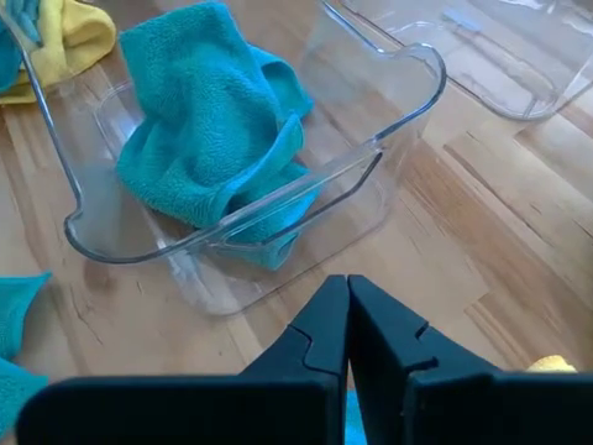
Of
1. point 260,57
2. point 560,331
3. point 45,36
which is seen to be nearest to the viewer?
point 560,331

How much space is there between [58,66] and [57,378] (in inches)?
9.92

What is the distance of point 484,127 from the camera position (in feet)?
0.949

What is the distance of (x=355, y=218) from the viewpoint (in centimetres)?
26.3

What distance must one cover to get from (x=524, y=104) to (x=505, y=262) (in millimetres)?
137

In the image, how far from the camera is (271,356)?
0.063 metres

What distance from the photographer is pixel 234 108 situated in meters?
0.254

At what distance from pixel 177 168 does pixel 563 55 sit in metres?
0.318

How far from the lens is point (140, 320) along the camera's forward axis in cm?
24.2

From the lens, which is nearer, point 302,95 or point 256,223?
point 256,223

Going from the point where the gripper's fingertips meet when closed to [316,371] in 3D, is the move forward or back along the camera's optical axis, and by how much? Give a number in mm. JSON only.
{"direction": "back", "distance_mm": 50}

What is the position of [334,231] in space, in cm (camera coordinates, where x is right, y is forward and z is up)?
(2.5, 25.9, -0.6)

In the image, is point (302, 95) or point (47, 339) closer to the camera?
point (47, 339)

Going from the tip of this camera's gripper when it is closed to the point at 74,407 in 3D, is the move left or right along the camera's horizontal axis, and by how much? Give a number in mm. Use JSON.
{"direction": "left", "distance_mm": 34}

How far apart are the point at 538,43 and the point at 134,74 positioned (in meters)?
0.323

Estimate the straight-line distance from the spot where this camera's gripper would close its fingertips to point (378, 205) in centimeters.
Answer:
16.5

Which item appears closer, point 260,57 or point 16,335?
point 16,335

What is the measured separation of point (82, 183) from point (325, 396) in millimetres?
313

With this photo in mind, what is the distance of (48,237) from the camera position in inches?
10.97

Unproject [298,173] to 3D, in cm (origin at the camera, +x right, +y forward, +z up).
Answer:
(0.2, 27.8, 3.4)

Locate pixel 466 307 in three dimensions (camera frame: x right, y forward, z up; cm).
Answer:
(9.8, 22.6, -4.9)

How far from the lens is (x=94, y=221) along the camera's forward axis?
281mm

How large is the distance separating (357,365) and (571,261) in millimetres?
210

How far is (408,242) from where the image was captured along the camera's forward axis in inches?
9.85

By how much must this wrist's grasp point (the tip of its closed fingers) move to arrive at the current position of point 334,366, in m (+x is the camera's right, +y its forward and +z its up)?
(-0.009, -0.048, -0.003)

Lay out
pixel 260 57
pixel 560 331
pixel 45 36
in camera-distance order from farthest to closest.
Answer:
pixel 45 36 > pixel 260 57 > pixel 560 331

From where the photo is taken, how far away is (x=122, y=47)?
28.2 centimetres
